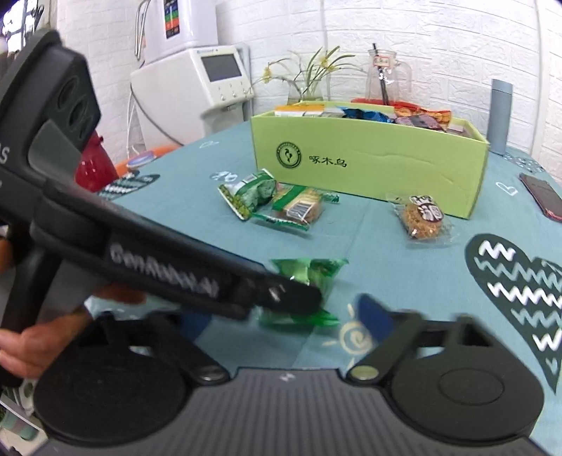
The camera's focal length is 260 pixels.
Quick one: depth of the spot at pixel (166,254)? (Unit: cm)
Close to 6.7 cm.
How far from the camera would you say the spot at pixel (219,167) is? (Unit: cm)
I'd estimate 41.9 cm.
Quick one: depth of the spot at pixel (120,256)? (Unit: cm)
It's about 6.1 cm away.
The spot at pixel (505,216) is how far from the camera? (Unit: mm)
About 243 mm.
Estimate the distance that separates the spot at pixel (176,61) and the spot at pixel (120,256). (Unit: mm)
It's about 869 mm.
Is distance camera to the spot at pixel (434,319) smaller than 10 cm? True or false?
false
